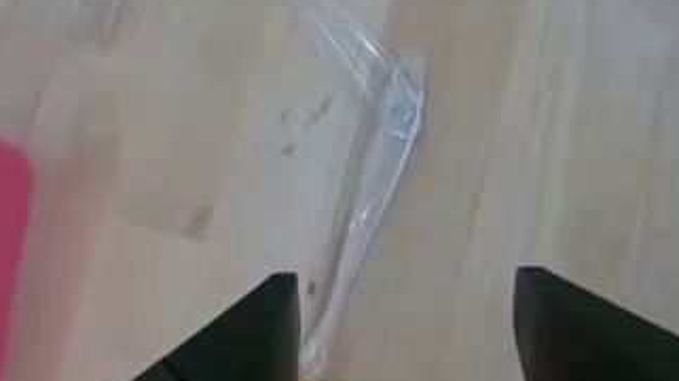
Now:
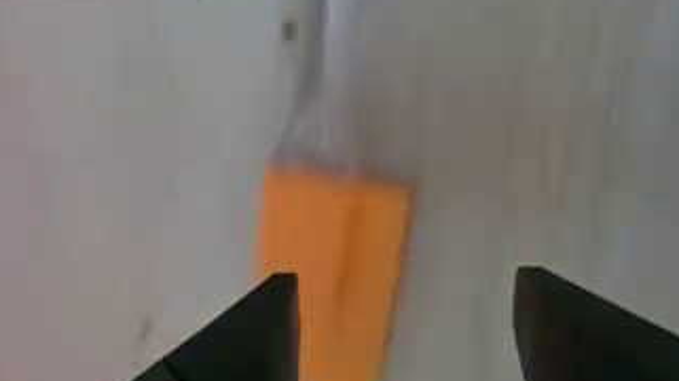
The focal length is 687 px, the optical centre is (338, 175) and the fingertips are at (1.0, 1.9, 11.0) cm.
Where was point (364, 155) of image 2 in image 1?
[338, 378]
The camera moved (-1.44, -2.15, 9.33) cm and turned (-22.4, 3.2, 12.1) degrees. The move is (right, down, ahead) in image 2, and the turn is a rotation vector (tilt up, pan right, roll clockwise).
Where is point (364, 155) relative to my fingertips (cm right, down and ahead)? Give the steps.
In image 1: (338, 378)
Lens distortion: small
Corrected for the turn = (338, 378) rotated by (22.4, -3.2, -12.1) degrees = (313, 105)
Disparity in x = 313 - 364 = -51 px
Pixels from centre = 313 - 338 = -25 px
Depth = (focal length * move right - pixels from centre * move ahead) / disparity = (687 * (-1.44) - (-25) * 9.33) / (-51) = (-989.28 - (-233.25)) / (-51) = -756.03 / (-51) = 14.8 cm
Right of the camera = (x - centre x) * depth / focal length = (364 - 338) * 14.8 / 687 = 0.6 cm
Down from the camera = (y - centre y) * depth / focal length = (155 - 175) * 14.8 / 687 = -0.4 cm
From the fingertips = (right, down, depth) - fingertips = (0.6, -0.4, 14.8) - (1.0, 1.9, 11.0) = (-0.4, -2.3, 3.8) cm
Is that point where the fingertips would close? no
